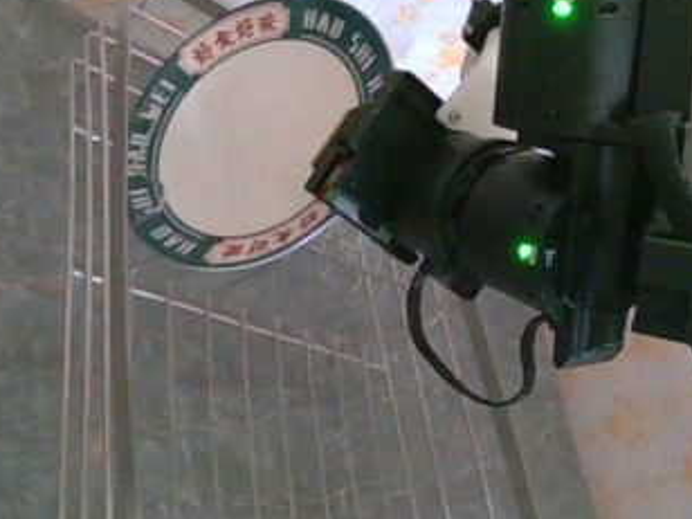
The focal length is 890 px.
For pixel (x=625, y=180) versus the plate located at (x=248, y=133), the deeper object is the plate located at (x=248, y=133).
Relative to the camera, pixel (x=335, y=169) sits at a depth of 38.2 centimeters.
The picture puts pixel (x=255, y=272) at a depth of 66.7 centimeters.
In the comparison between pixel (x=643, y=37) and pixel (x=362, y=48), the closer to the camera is pixel (x=643, y=37).
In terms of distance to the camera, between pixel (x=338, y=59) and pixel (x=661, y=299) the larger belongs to pixel (x=338, y=59).
